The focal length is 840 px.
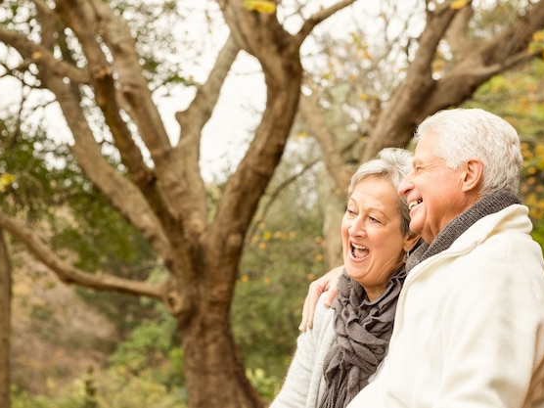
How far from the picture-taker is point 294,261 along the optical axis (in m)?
14.0

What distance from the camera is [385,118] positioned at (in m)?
6.08

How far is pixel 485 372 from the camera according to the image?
5.66ft

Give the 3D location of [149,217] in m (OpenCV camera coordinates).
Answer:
(-0.97, 0.11, 6.67)

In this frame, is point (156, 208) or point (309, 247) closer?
point (156, 208)

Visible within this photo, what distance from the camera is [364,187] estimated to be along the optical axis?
265cm

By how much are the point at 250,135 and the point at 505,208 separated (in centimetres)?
905

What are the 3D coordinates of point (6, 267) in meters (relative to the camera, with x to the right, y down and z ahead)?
(-3.05, 0.73, 9.66)

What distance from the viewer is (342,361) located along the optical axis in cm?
251

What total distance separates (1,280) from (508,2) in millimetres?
6293

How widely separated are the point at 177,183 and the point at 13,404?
11.4m

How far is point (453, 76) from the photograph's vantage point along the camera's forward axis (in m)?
6.04

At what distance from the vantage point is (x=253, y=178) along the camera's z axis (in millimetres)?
5774

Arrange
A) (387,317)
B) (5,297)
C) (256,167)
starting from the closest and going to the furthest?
(387,317) → (256,167) → (5,297)

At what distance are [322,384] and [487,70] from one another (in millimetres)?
3983

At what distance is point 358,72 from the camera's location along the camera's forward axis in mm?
10153

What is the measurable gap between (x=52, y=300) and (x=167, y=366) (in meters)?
5.01

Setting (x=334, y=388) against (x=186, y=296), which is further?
(x=186, y=296)

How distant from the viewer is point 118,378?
59.5 ft

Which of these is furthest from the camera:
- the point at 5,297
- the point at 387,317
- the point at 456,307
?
the point at 5,297

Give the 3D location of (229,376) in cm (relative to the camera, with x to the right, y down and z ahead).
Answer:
(-31, 126, 615)

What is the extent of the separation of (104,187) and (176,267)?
1059mm

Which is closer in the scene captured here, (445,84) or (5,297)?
(445,84)
